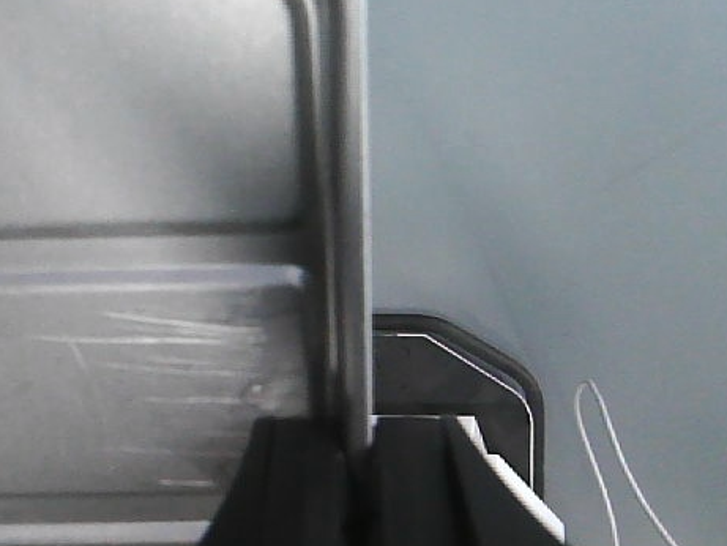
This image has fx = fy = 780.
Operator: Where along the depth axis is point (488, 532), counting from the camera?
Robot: Approximately 8.3 cm.
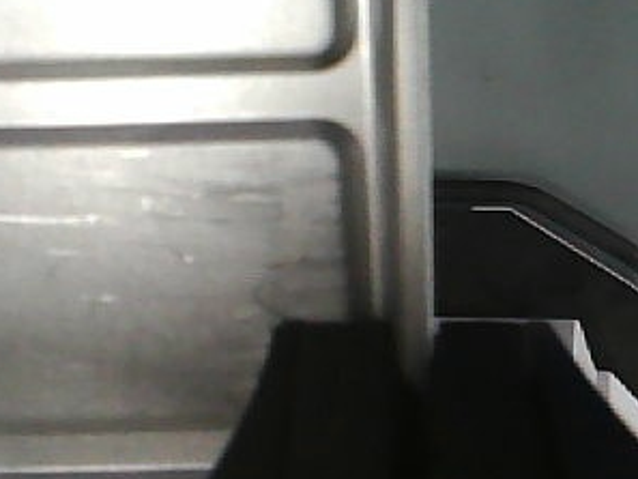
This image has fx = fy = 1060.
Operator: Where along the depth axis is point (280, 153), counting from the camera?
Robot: Approximately 12.0 cm.
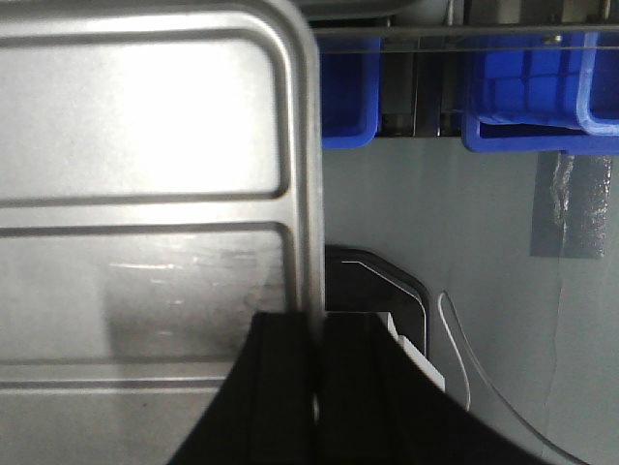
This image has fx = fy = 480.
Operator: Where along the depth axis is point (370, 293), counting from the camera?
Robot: Approximately 97.4 cm.
